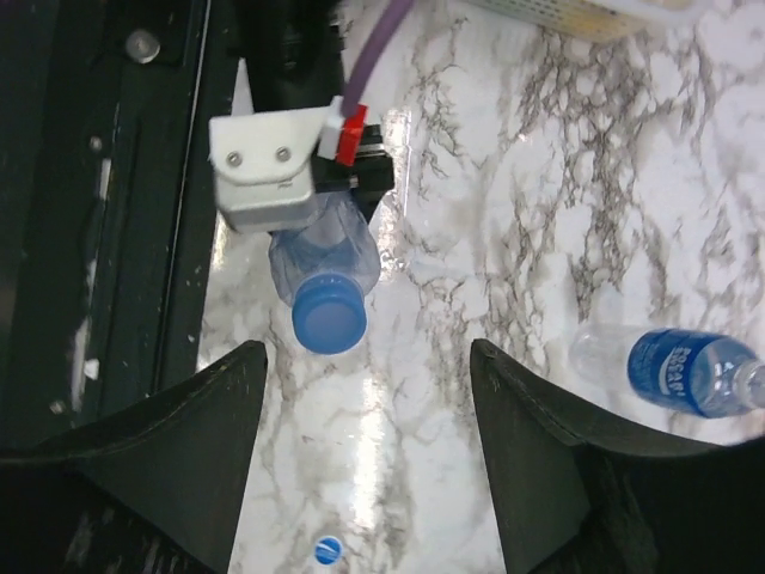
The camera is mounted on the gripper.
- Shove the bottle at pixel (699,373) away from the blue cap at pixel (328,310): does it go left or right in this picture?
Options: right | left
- right
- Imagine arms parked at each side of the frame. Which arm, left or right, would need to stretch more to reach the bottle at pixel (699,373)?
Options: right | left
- left
